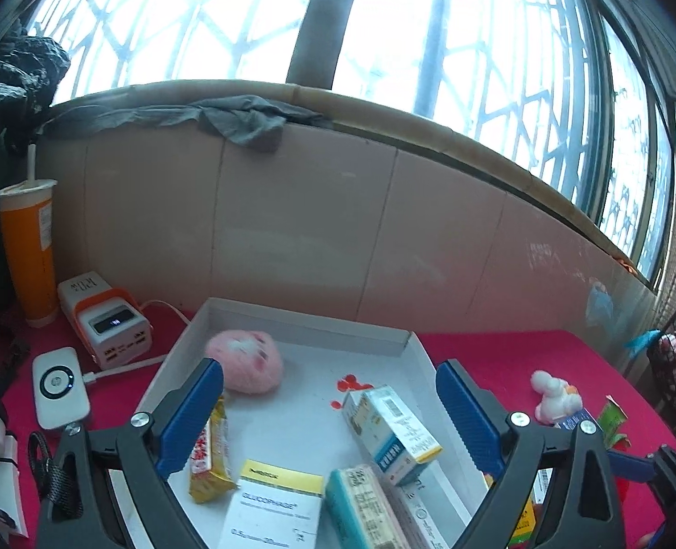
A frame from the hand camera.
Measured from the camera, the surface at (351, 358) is 314 mm away.
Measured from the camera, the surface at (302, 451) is 186 mm away.
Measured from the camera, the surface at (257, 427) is 197 mm away.
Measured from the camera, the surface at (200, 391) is 84 mm away.
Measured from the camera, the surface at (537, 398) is 288 mm away.
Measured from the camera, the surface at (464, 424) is 79 mm away.
